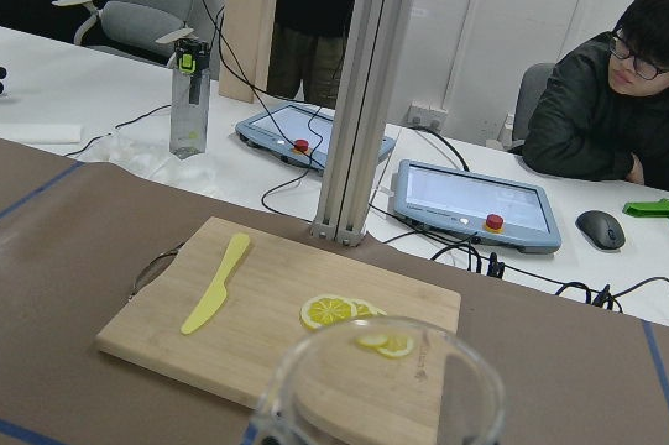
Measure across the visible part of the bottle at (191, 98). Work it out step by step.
Physical size ≈ 6.5 cm
Endpoints: (172, 98), (208, 99)
Size in the image = sqrt((208 - 172)^2 + (99 - 98)^2) = 36 px
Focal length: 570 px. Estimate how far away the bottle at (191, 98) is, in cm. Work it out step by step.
Distance = focal length * physical size / size in the image = 570 * 6.5 / 36 = 102.9 cm
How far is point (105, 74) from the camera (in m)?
1.440
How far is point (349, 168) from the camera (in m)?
0.706
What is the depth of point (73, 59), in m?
1.492
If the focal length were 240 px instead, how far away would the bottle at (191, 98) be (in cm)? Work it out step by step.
Distance = focal length * physical size / size in the image = 240 * 6.5 / 36 = 43.3 cm
